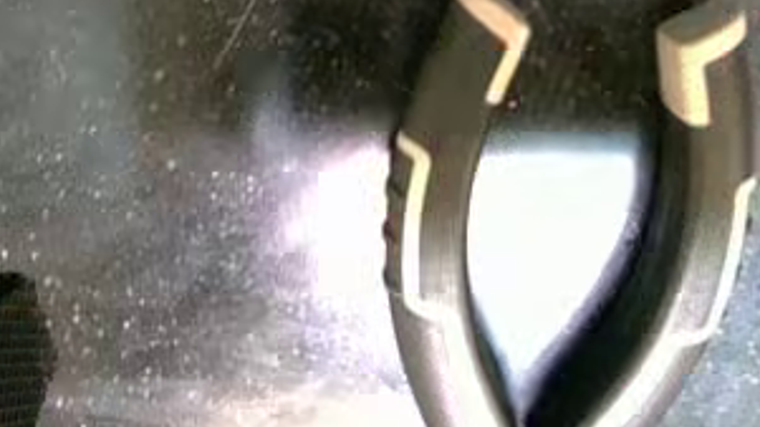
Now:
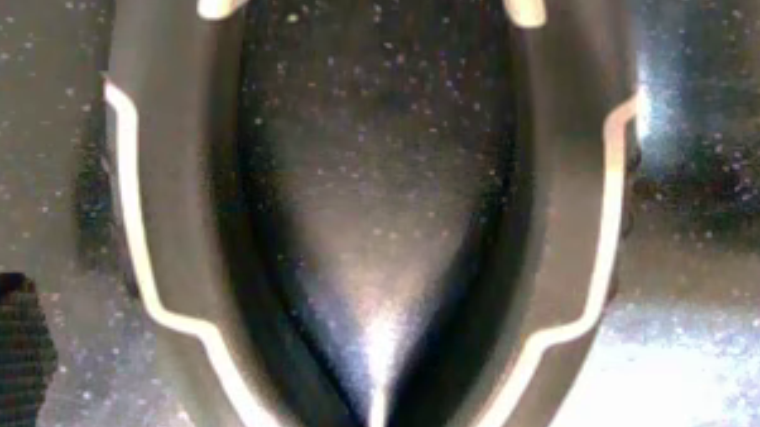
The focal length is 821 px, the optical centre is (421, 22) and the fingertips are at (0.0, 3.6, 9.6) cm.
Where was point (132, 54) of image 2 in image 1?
[426, 123]
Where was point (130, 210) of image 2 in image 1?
[410, 229]
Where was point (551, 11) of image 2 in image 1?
[713, 117]
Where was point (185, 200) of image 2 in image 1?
[449, 225]
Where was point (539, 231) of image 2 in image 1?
[683, 264]
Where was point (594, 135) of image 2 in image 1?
[728, 202]
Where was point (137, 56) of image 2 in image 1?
[430, 125]
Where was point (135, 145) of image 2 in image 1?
[423, 183]
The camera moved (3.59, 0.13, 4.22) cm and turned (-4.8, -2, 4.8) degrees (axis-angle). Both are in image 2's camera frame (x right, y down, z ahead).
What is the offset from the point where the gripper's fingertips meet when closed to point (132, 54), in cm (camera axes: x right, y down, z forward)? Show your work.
In image 1: (426, 123)
Lens distortion: small
With the camera's turn undone = (426, 123) rotated by (4.8, 2, -4.8) degrees = (460, 52)
Parallax in x = 460 − 132 = 328 px
Pixels from centre = 460 − 421 = 39 px
Depth = (focal length × move right − pixels from centre × move ahead) ÷ parallax = (821 × 3.59 − 39 × 4.22) ÷ 328 = (2947.39 − 164.58) ÷ 328 = 2782.81 ÷ 328 = 8.5 cm
Right of the camera = (x − centre x) × depth ÷ focal length = (132 − 421) × 8.5 ÷ 821 = -3.0 cm
Down from the camera = (y − centre y) × depth ÷ focal length = (54 − 22) × 8.5 ÷ 821 = 0.3 cm
Offset = (right, down, depth) − fingertips = (-3.0, 0.3, 8.5) − (0.0, 3.6, 9.6) = (-3.0, -3.3, -1.1) cm
Would closing now pinch that exact spot? no
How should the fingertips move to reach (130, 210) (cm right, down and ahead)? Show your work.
In image 1: (410, 229)
Lens distortion: small
With the camera's turn undone = (410, 229) rotated by (4.8, 2, -4.8) degrees = (453, 156)
Parallax in x = 453 − 130 = 323 px
Pixels from centre = 453 − 421 = 32 px
Depth = (focal length × move right − pixels from centre × move ahead) ÷ parallax = (821 × 3.59 − 32 × 4.22) ÷ 323 = (2947.39 − 135.04) ÷ 323 = 2812.35 ÷ 323 = 8.7 cm
Right of the camera = (x − centre x) × depth ÷ focal length = (130 − 421) × 8.7 ÷ 821 = -3.1 cm
Down from the camera = (y − centre y) × depth ÷ focal length = (210 − 22) × 8.7 ÷ 821 = 2.0 cm
Offset = (right, down, depth) − fingertips = (-3.1, 2.0, 8.7) − (0.0, 3.6, 9.6) = (-3.1, -1.6, -0.9) cm
Would closing now pinch that exact spot? no
